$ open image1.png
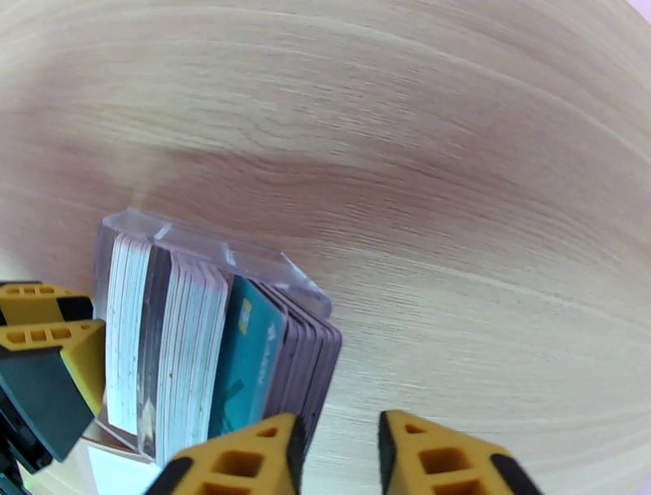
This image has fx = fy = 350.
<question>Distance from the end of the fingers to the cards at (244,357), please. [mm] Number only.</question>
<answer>35</answer>
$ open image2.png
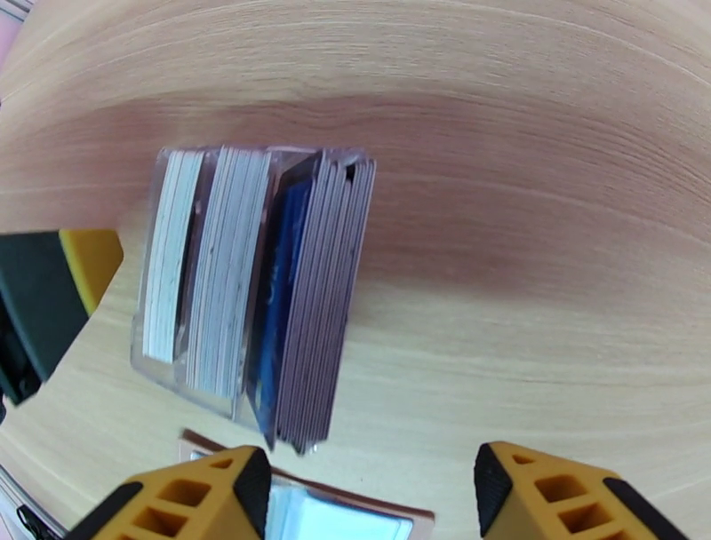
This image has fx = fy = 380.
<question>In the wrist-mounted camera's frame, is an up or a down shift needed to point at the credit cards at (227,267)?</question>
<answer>up</answer>
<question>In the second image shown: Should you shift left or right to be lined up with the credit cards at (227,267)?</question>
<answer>left</answer>
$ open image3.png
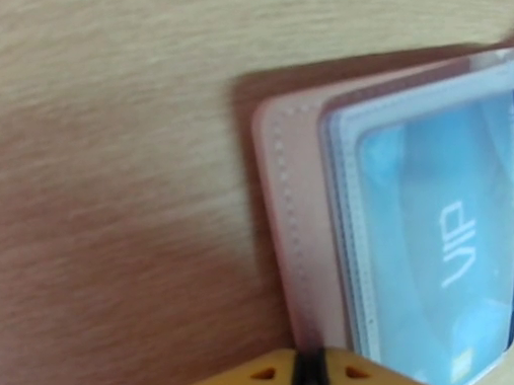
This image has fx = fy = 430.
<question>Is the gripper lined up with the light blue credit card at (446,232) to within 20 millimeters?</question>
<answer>No</answer>
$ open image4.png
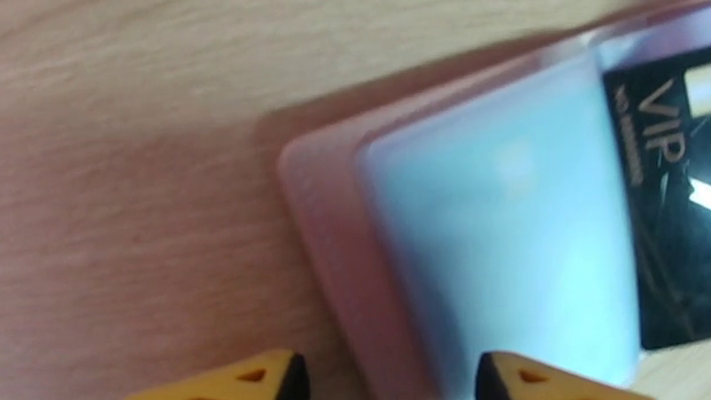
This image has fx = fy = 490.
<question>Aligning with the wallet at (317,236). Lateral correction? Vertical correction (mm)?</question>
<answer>left by 15 / up by 24</answer>
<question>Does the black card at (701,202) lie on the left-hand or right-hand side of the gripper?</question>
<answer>right</answer>
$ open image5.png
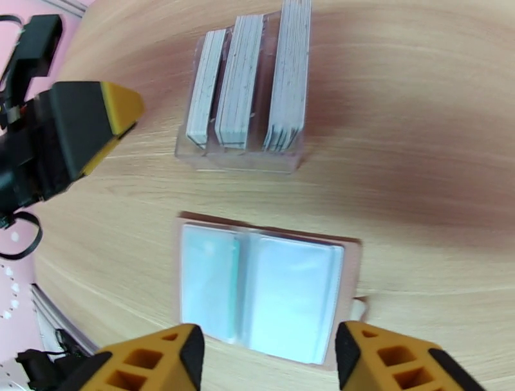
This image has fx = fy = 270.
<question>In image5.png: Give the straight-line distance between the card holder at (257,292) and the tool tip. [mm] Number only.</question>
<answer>117</answer>
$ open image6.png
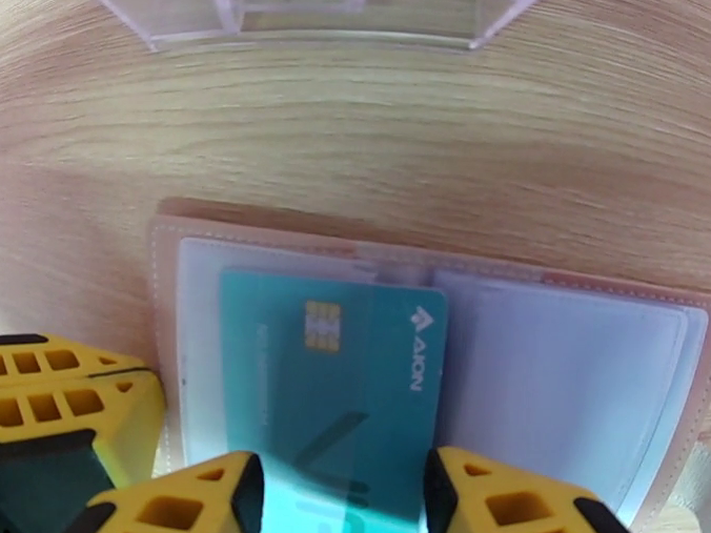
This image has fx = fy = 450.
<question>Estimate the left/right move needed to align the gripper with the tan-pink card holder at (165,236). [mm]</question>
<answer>left by 51</answer>
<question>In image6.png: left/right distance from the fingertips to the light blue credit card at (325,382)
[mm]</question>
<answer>left by 5</answer>
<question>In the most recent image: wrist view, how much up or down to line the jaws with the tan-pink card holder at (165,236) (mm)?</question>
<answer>up by 34</answer>
